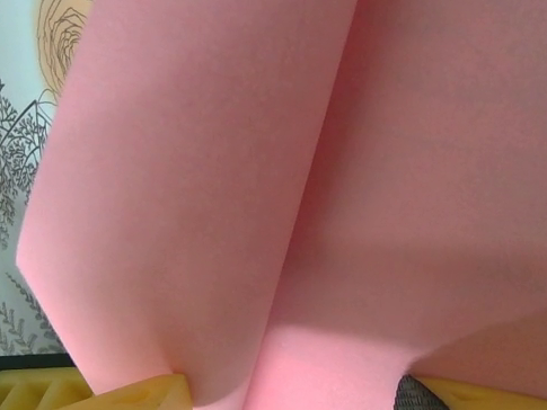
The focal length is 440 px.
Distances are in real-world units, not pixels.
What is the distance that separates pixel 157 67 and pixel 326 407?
0.265 ft

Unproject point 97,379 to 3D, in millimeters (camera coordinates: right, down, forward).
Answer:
(-38, 38, 96)

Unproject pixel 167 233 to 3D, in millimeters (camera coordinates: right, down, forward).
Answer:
(-19, 5, 79)

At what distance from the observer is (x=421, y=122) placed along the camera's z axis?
0.073m

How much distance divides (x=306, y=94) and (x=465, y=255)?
0.039 metres

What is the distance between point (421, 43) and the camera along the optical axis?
0.070 meters

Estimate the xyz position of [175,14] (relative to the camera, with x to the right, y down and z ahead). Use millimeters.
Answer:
(-15, -29, 70)

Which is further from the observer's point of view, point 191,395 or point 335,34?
point 191,395

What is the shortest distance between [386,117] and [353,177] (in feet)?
0.042

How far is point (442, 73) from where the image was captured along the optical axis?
6.9 cm

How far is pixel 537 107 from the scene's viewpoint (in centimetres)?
6.2

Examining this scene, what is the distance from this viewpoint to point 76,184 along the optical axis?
0.079 m

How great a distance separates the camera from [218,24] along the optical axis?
0.224 feet

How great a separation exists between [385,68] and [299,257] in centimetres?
4.2

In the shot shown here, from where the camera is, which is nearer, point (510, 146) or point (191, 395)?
point (510, 146)

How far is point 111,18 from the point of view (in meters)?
0.073

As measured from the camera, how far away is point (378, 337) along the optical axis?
0.089m

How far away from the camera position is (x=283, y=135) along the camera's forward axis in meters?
0.074
